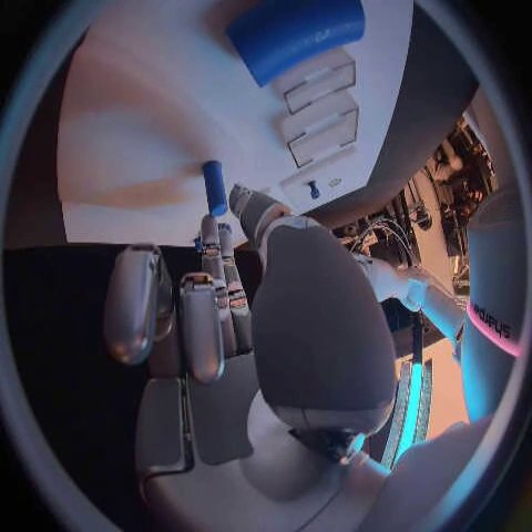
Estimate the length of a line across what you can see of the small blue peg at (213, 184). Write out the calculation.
Physical span ≈ 4.6 cm
Edge pixels: (210, 160), (219, 216)
Apparent span = √((219 - 210)² + (216 - 160)²) = 57 px
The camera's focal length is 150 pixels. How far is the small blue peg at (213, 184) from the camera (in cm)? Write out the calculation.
Depth = focal length · physical span / apparent span = 150 · 4.6 / 57 = 12.1 cm
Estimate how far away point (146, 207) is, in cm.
13.9
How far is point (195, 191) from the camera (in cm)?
15.6
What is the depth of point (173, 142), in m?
0.090
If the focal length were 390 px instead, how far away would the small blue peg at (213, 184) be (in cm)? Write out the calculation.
Depth = focal length · physical span / apparent span = 390 · 4.6 / 57 = 31.5 cm
